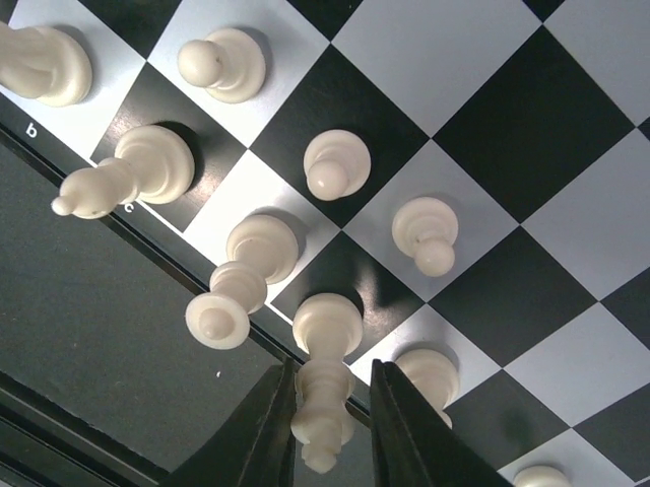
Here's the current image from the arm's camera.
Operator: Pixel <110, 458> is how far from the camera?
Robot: It's about 17.5 cm away.
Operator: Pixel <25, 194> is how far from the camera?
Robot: It's about 13.0 cm away.
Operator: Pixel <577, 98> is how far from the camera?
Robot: It's about 8.6 cm away.
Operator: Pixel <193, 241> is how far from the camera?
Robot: It's about 11.1 cm away.
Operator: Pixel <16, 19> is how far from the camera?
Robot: It's about 9.5 cm away.
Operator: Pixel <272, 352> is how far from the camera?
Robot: It's about 12.4 cm away.
